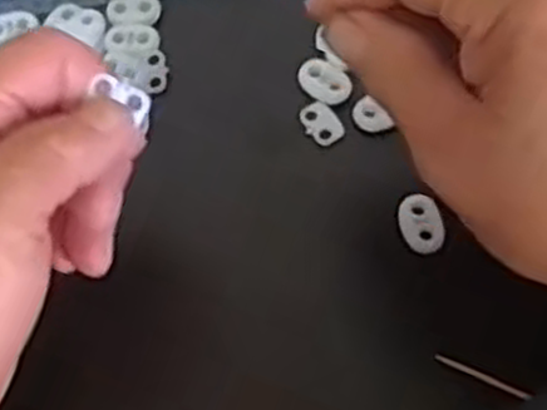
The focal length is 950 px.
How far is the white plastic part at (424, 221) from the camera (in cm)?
35.2
